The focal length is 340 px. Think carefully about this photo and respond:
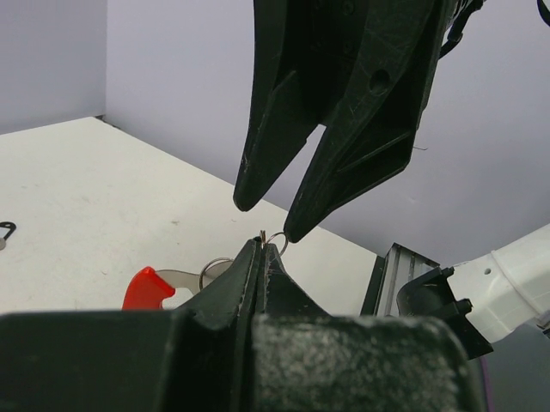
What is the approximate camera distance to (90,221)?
0.49m

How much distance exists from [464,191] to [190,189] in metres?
0.49

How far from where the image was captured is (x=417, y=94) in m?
0.15

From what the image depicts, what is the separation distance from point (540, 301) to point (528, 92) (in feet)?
1.13

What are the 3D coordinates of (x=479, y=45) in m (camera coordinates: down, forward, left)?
(-0.237, 0.483, -0.299)

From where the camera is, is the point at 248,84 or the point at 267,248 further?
the point at 248,84

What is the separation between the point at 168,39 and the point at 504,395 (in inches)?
32.20

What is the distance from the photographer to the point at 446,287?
13.11 inches

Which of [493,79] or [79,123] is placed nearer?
[493,79]

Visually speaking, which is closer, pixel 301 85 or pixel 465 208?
pixel 301 85

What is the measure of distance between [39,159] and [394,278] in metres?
0.65

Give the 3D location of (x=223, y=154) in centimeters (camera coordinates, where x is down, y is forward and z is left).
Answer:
(-11.9, 73.5, 10.7)

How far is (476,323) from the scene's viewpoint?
302mm

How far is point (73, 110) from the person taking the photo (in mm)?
738

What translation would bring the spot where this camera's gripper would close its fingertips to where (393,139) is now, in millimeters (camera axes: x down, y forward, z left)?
(-51, 13, -63)

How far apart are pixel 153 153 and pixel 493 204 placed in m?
0.65

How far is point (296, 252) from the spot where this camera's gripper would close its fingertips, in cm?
42.4

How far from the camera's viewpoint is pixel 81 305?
37.7 cm

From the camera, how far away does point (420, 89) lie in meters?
0.15

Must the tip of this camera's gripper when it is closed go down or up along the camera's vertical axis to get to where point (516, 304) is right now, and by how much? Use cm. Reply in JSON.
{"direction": "down", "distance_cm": 6.6}

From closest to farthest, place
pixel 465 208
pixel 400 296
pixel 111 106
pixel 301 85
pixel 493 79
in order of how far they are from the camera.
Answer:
pixel 301 85
pixel 400 296
pixel 493 79
pixel 465 208
pixel 111 106

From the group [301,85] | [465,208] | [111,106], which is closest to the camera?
[301,85]

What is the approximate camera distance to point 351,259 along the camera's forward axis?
59.6 centimetres

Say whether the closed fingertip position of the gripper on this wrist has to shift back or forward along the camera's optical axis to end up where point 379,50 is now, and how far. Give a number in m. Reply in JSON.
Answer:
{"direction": "back", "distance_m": 0.025}

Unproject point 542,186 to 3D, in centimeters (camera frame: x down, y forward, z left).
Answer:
(-3.6, 52.1, -42.0)

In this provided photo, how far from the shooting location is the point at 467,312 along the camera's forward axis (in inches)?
11.86

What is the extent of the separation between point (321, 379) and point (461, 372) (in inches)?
0.50
